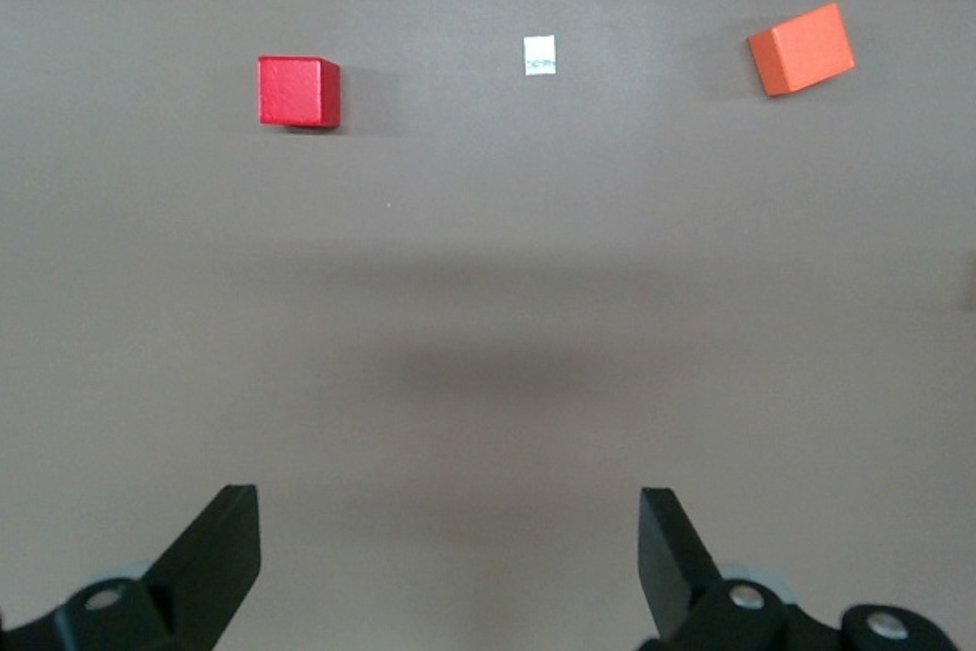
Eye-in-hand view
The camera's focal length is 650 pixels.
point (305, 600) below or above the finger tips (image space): below
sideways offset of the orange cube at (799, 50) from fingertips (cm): 23.2 to the right
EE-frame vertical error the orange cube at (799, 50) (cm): 18.5 up
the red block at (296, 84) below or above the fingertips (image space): above
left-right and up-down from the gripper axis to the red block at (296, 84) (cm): 13.7 to the left, 16.3 up
